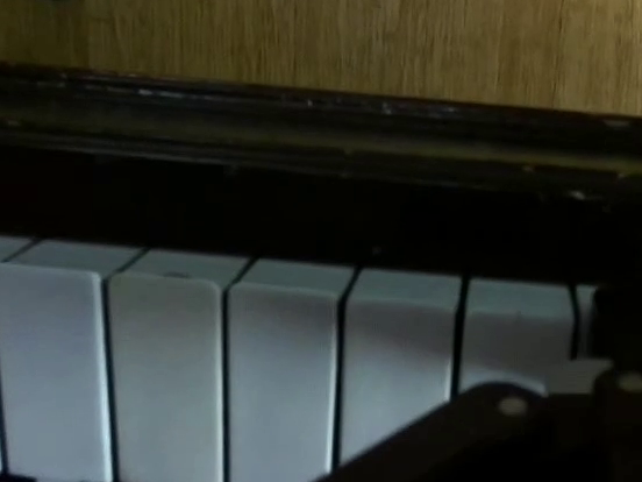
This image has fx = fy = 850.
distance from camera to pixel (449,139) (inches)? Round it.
around 8 in
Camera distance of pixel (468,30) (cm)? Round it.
around 86 cm
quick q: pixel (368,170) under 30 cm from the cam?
yes
